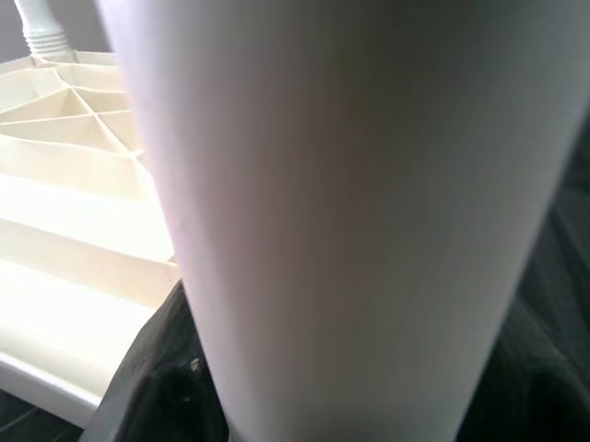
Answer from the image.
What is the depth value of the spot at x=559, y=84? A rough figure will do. approximately 0.04m
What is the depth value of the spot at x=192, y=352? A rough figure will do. approximately 0.06m
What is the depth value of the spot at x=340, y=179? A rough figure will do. approximately 0.05m
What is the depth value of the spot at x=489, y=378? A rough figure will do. approximately 0.06m
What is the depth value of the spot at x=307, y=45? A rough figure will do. approximately 0.04m
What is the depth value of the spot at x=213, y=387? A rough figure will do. approximately 0.06m
